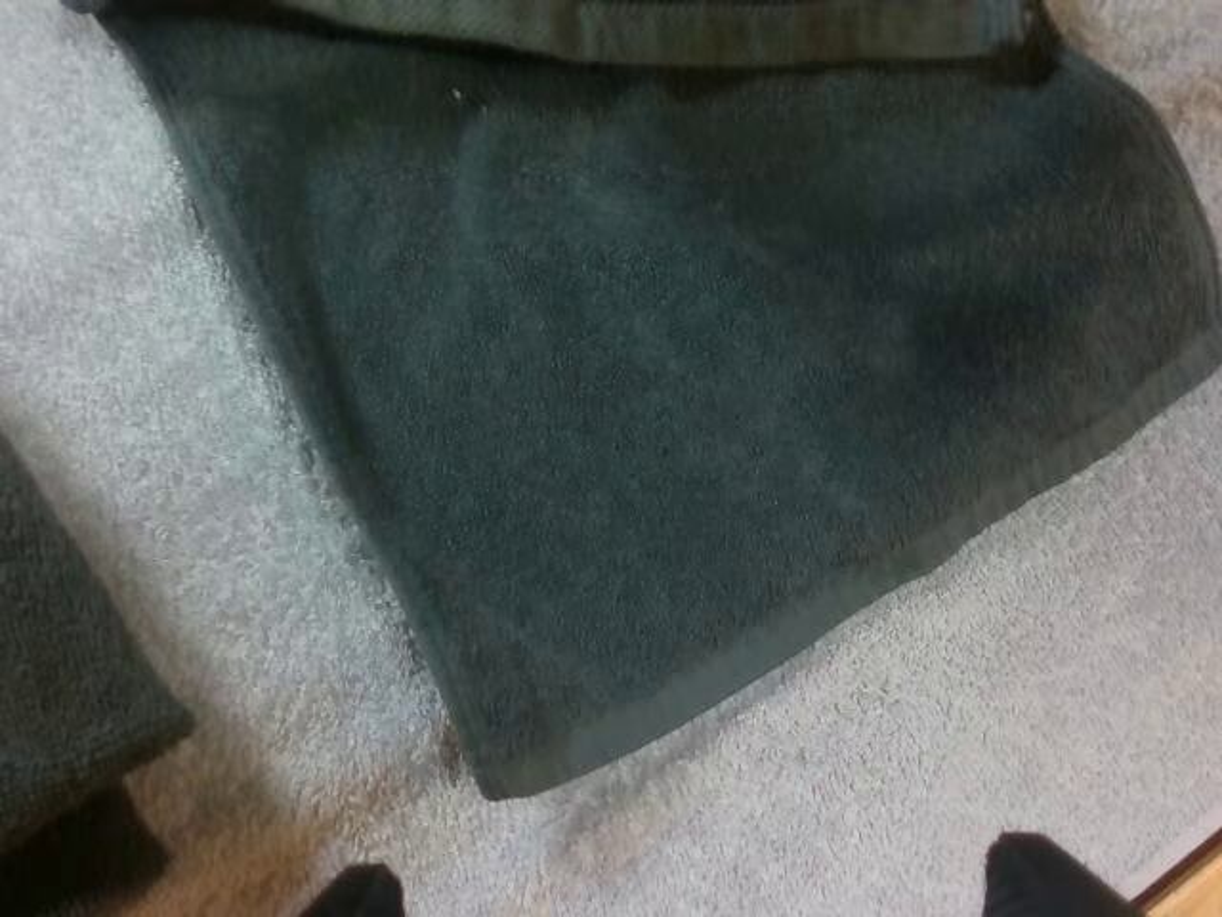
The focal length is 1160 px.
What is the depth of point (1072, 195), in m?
0.362
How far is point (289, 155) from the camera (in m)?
0.313
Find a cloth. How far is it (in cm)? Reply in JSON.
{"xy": [659, 383], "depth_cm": 32.7}
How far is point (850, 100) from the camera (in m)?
0.350
